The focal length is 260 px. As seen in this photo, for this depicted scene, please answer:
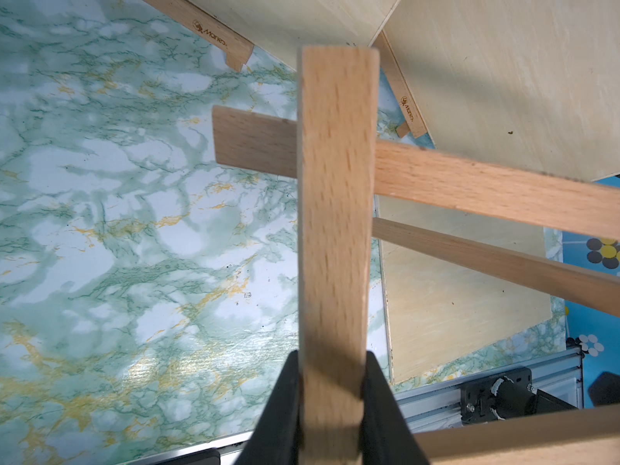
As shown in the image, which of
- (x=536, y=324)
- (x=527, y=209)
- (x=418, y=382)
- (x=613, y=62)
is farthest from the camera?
(x=536, y=324)

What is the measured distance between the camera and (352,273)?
0.247 ft

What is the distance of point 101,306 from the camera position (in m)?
0.30

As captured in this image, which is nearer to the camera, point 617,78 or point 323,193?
point 323,193

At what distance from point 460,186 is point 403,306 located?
0.38 metres

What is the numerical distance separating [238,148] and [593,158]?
0.43 m

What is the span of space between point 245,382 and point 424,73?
47.4 centimetres

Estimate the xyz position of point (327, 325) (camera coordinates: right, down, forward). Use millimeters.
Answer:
(6, 26, 79)

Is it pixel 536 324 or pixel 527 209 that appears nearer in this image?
pixel 527 209

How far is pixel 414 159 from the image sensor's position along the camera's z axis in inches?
3.57

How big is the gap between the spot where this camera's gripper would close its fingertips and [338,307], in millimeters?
32

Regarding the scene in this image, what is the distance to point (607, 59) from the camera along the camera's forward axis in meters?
0.25

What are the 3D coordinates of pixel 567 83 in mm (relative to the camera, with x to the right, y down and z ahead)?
(308, -166, 281)

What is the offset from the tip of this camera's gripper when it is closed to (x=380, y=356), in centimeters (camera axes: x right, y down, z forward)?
(10.8, 14.0, 32.4)

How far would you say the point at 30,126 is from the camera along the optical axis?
27.7cm

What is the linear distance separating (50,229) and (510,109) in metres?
0.55

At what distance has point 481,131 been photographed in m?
0.35

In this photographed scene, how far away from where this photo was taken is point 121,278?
305 mm

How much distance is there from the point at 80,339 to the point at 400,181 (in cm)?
35.9

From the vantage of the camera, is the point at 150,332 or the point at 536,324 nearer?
the point at 150,332

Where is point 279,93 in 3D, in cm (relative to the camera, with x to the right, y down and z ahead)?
(-4.2, -18.7, 36.5)

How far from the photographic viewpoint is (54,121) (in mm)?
284

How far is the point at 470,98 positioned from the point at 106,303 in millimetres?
511

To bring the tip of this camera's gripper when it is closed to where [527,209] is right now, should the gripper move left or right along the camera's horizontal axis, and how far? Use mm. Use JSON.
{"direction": "right", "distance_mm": 75}

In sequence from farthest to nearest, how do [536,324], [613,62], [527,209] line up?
[536,324], [613,62], [527,209]

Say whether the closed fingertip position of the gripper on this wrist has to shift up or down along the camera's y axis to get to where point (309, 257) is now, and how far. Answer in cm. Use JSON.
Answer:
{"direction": "up", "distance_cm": 3.9}

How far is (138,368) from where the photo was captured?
0.31 meters
